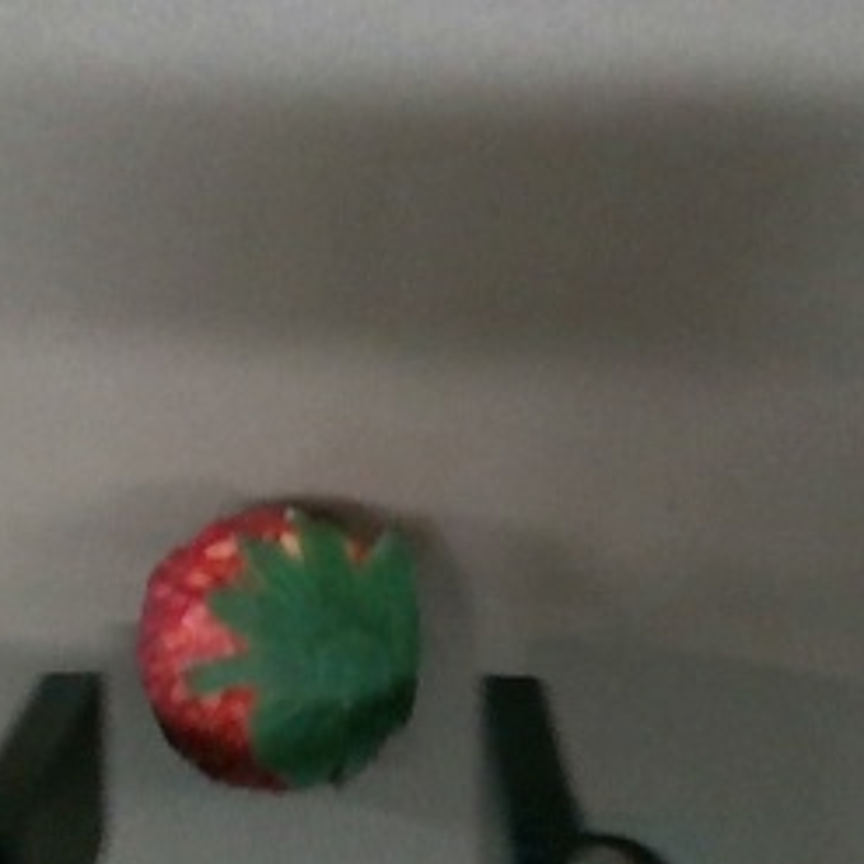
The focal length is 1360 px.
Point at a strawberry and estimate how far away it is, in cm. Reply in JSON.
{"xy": [278, 652], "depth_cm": 14.7}
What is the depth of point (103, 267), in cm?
15.9
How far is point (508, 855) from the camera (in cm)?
12.3
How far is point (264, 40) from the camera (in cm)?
15.1
